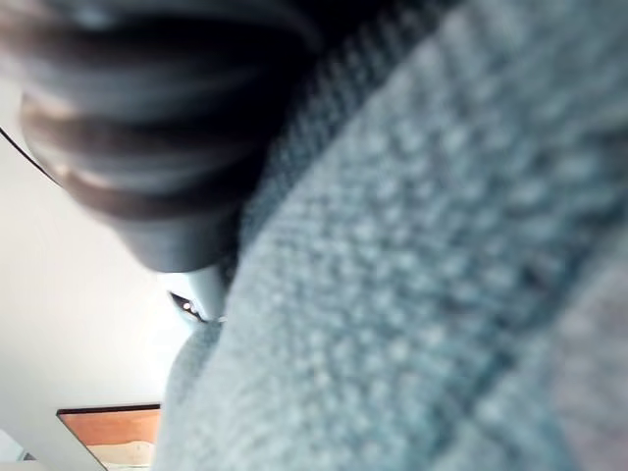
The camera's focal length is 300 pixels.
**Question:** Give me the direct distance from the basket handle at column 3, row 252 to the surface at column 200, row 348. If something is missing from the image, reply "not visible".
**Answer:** not visible

